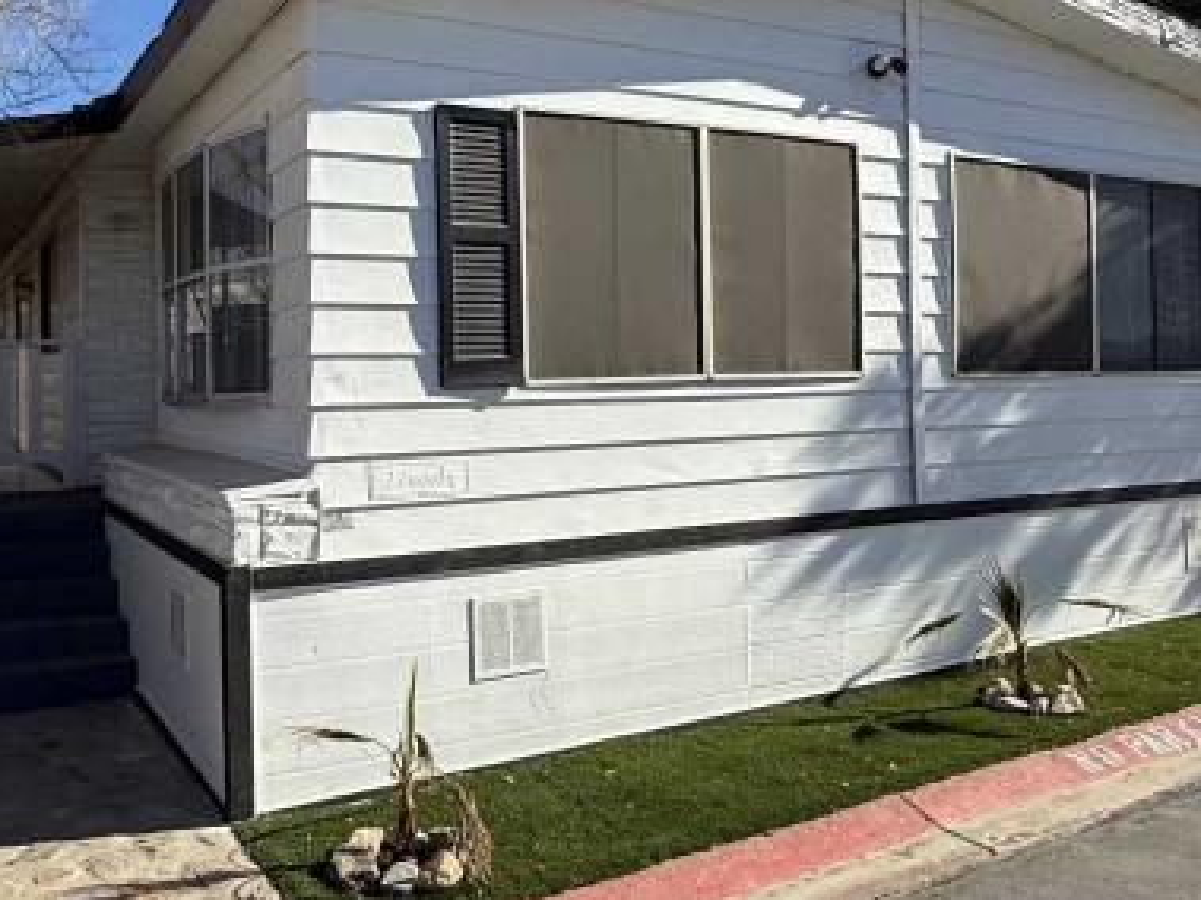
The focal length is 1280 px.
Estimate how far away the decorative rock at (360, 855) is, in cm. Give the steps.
Edges: (359, 826), (358, 893)
Real size ≈ 22.0 cm
Size in pixels = √((359 − 358)² + (893 − 826)²) = 67 px
Distance = focal length × real size ÷ size in pixels = 1280 × 22.0 ÷ 67 = 420.3 cm
